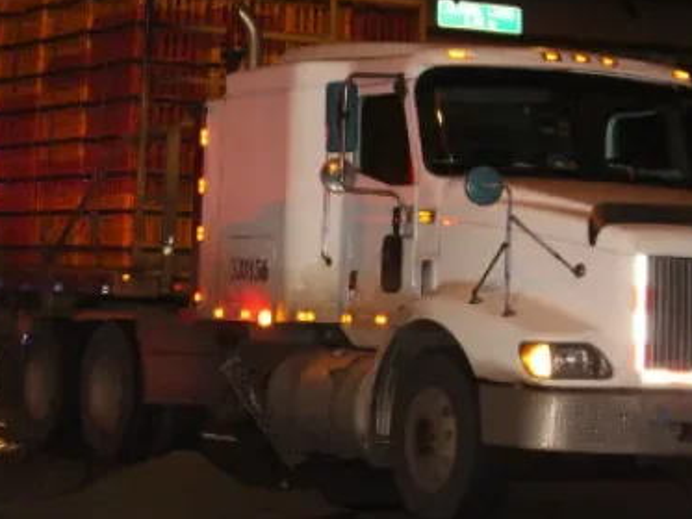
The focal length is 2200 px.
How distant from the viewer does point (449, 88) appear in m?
14.2

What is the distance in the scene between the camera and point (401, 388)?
1387cm

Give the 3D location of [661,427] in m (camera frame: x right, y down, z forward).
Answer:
(1.80, 0.96, 12.80)

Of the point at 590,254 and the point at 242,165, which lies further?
the point at 242,165

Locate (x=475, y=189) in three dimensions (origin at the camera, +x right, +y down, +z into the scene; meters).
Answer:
(0.76, -0.41, 13.00)

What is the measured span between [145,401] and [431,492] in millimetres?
3943

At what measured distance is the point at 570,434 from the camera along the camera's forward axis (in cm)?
1265

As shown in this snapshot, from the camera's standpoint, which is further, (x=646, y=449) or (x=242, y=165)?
(x=242, y=165)

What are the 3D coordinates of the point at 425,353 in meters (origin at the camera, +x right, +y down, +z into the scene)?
(0.49, 0.58, 13.78)

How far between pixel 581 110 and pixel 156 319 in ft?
13.3

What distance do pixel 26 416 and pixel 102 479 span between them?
9.95 feet

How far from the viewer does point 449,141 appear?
14.1 metres

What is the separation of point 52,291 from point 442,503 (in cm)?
546

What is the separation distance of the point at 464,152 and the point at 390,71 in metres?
0.73

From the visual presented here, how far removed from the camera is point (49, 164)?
705 inches

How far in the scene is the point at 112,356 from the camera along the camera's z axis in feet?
57.2

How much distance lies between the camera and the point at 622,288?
13.0m

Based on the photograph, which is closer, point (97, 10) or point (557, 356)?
point (557, 356)

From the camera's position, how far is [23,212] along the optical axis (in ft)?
60.4

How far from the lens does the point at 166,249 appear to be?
16680 mm

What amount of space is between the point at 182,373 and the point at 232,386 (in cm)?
90
